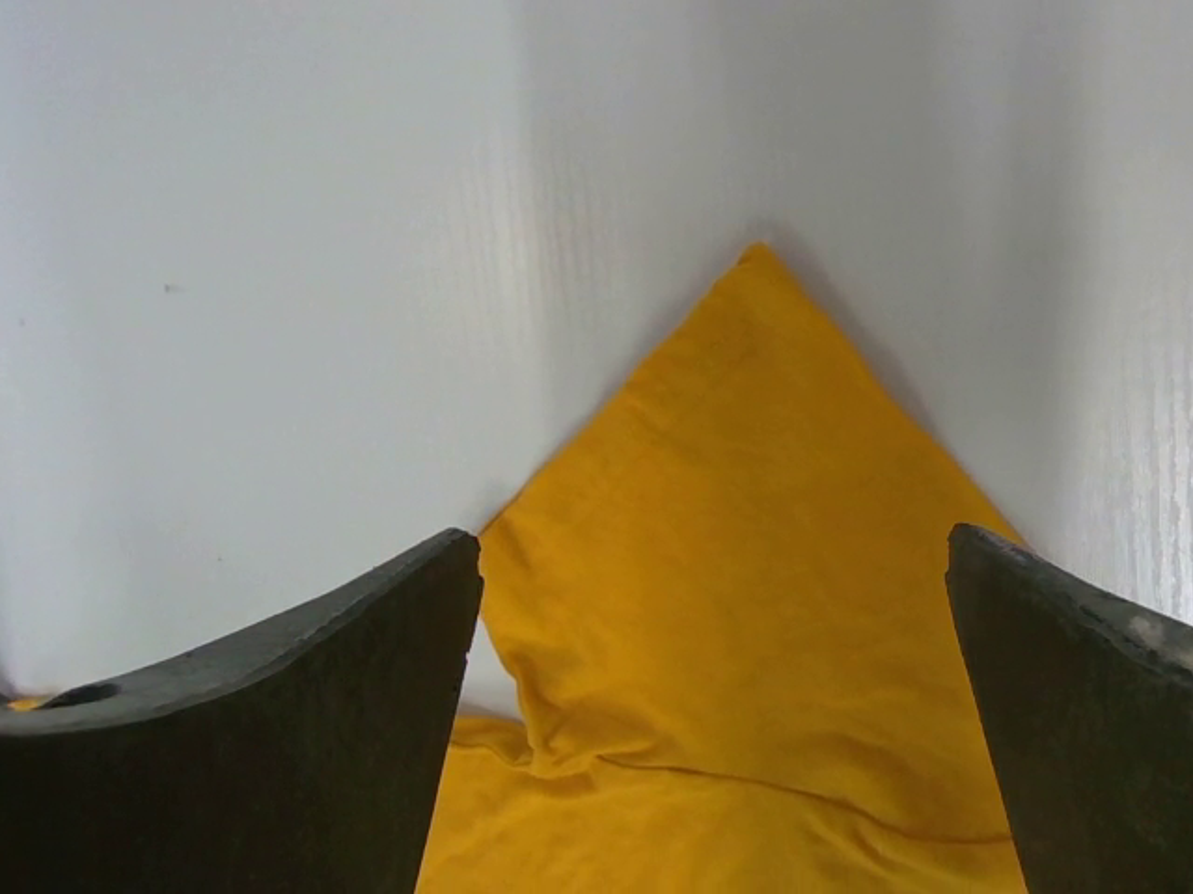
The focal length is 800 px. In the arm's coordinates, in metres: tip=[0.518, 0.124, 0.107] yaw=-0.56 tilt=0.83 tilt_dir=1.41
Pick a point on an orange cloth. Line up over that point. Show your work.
Orange cloth: pixel (744, 755)
Spot straight below the gripper: (835, 470)
Gap right in the image ≈ -0.029 m
Gap up in the image ≈ -0.095 m
Image right, in the arm's axes = (cos(yaw), sin(yaw)) = (cos(-0.56), sin(-0.56)) = (0.847, -0.531)
Image up, in the arm's axes = (-sin(yaw), cos(yaw)) = (0.531, 0.847)
Move = gap right * image right + gap up * image up = -0.029 * (0.847, -0.531) + (-0.095) * (0.531, 0.847) = (-0.075, -0.065) m
Target = tip + move = (0.518, 0.124) + (-0.075, -0.065) = (0.443, 0.059) m
Distance to move = sqrt((-0.075)^2 + (-0.065)^2) = 0.099 m
Lined up already (within 0.02 m)? 0.099 >= 0.02, so no
